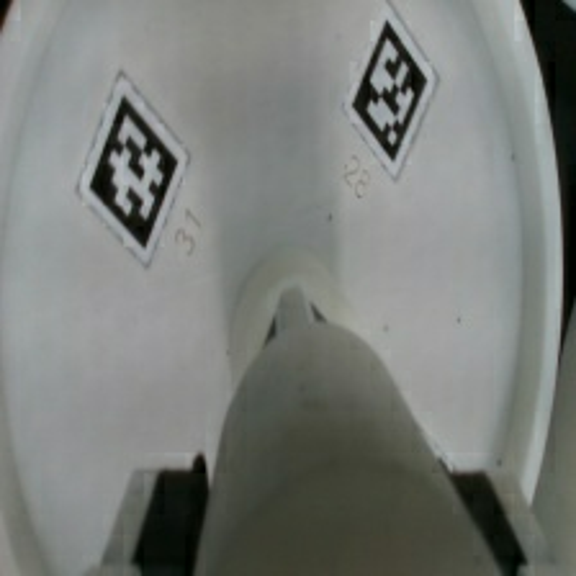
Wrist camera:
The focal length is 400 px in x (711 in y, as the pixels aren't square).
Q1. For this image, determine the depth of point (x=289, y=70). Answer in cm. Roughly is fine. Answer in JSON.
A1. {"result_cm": 14}

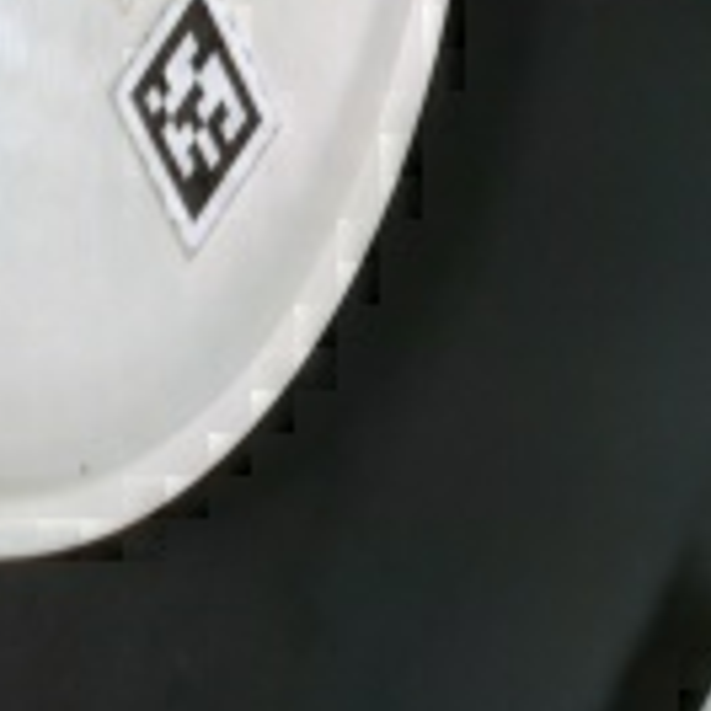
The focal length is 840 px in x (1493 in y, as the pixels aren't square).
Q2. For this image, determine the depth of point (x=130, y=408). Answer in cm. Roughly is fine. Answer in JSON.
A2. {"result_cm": 19}

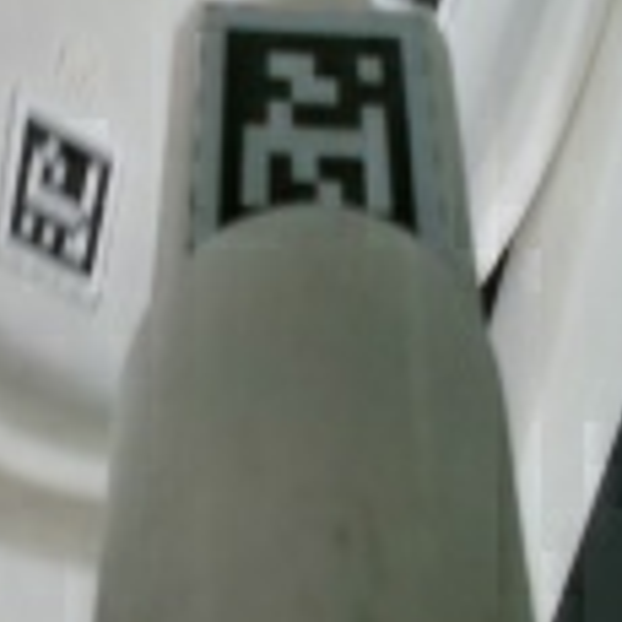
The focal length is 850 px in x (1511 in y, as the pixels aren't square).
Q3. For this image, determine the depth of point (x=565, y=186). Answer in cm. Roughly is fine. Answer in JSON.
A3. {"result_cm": 20}

